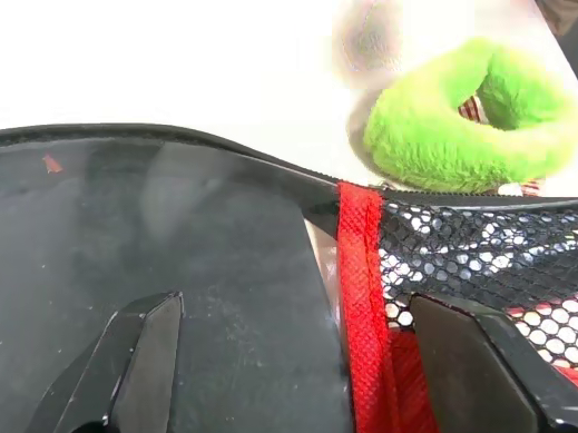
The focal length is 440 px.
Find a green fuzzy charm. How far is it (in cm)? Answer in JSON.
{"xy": [420, 141], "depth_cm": 15.2}
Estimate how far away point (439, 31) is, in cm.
20.3
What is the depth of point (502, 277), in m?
0.115
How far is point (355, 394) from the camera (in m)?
0.101
